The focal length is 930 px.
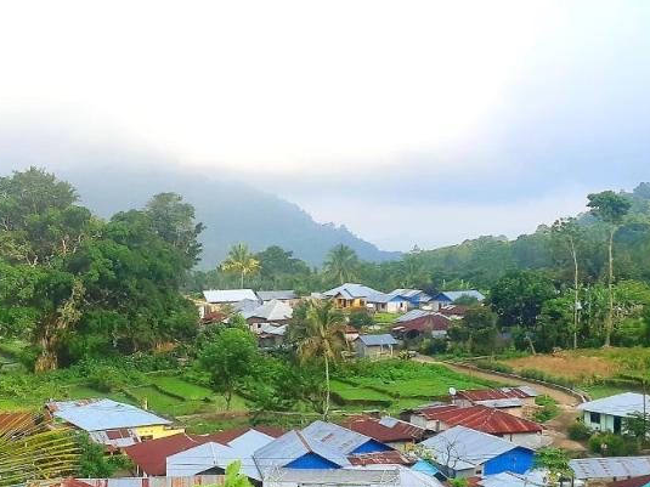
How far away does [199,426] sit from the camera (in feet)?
133

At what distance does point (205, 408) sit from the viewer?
4411 cm

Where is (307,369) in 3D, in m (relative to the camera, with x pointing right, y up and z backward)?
(-0.84, -6.17, -44.65)

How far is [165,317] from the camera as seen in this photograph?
176 feet

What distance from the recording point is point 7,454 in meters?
3.86

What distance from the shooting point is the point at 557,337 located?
199ft

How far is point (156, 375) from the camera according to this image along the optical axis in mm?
50637

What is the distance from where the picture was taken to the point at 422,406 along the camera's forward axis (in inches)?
1740

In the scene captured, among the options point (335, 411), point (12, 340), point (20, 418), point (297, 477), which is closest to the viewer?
point (20, 418)

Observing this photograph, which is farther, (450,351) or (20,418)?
(450,351)

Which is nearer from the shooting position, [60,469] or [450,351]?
[60,469]

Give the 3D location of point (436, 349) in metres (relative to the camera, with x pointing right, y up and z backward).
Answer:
(7.57, -7.34, -63.85)

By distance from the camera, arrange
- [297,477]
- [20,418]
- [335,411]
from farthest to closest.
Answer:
[335,411] → [297,477] → [20,418]

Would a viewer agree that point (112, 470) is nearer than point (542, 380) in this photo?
Yes

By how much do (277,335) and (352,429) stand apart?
31.4 m

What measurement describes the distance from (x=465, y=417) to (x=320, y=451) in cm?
968

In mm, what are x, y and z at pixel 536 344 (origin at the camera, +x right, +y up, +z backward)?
(13552, -6662, -61016)

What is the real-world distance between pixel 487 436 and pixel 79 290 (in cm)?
2490

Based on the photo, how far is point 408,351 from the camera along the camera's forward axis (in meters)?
63.7

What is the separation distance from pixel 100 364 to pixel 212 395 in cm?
708

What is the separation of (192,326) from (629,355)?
25.7 m

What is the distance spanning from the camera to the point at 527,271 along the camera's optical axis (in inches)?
2595

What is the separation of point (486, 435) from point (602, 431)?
7693 mm
